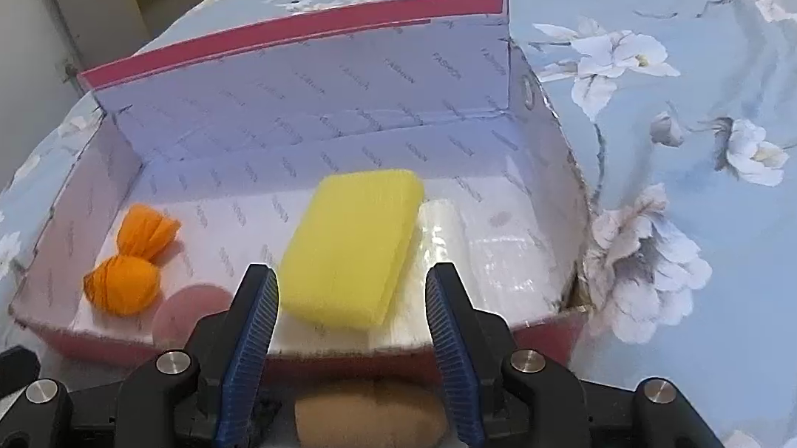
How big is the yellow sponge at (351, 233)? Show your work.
True span: about 7.1 cm
Edge pixels: (322, 324), (373, 170)
Span in the image = sqrt((373 - 322)^2 + (324 - 170)^2) = 162 px
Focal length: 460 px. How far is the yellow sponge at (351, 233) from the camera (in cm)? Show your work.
Distance from the camera = focal length * true span / span in the image = 460 * 7.1 / 162 = 20.2 cm
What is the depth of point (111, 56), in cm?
139.0
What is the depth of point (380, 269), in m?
0.175
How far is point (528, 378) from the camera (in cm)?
7.0
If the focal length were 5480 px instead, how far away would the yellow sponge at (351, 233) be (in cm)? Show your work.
Distance from the camera = focal length * true span / span in the image = 5480 * 7.1 / 162 = 240.2 cm
